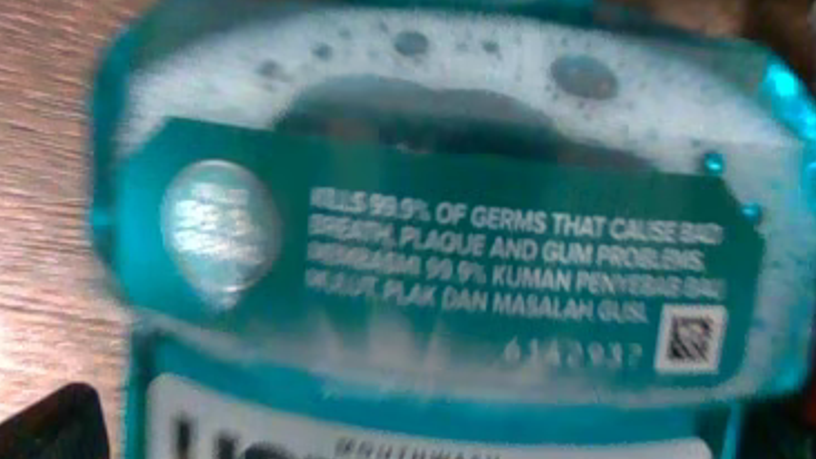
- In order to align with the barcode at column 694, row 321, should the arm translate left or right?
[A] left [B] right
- [B]
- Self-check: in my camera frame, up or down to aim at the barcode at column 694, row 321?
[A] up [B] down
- [A]
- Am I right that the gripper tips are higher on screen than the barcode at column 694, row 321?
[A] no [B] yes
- [A]
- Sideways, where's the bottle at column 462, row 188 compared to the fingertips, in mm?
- 5 mm right
